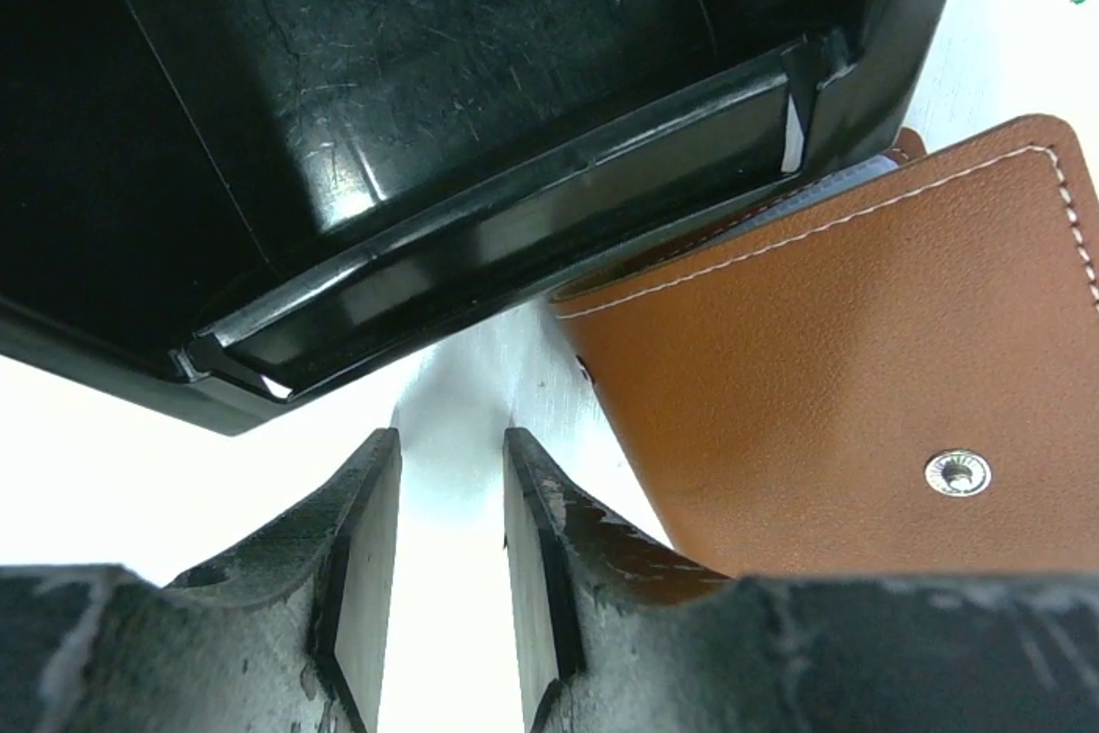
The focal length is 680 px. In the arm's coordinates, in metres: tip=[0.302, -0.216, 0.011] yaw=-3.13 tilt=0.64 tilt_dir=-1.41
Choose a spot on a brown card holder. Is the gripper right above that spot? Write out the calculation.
Brown card holder: pixel (879, 337)
Spot straight below the gripper: (452, 436)
Offset right in the picture ≈ 0.071 m
Offset up in the picture ≈ 0.031 m
Picture right, in the arm's axes = (cos(yaw), sin(yaw)) = (cos(-3.13), sin(-3.13)) = (-1.000, -0.012)
Picture up, in the arm's axes = (-sin(yaw), cos(yaw)) = (0.012, -1.000)
Move = offset right · picture right + offset up · picture up = 0.071 · (-1.000, -0.012) + 0.031 · (0.012, -1.000) = (-0.071, -0.032) m
Goal = tip + move = (0.302, -0.216) + (-0.071, -0.032) = (0.231, -0.248) m
Length of the move = √((-0.071)² + (-0.032)²) = 0.078 m
Lined up (within 0.02 m)? 0.078 ≥ 0.02, so no
